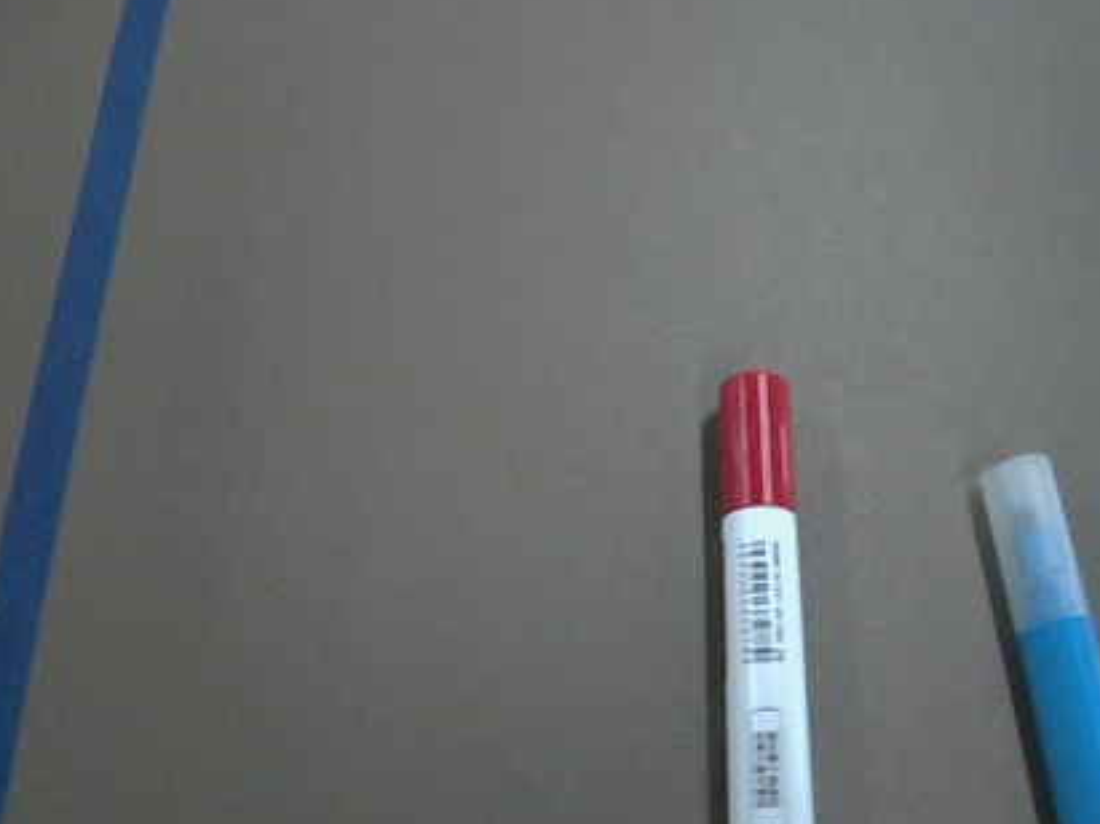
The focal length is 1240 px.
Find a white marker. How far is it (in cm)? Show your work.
Location: (769, 779)
Edge pixels: (730, 700), (807, 698)
Apparent size = √((807 - 730)² + (700 - 698)²) = 77 px
True size ≈ 1.5 cm
Distance from the camera = focal length · true size / apparent size = 1240 · 1.5 / 77 = 24.2 cm
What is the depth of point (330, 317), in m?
0.286
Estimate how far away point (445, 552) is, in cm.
26.4
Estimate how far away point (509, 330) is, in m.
0.291
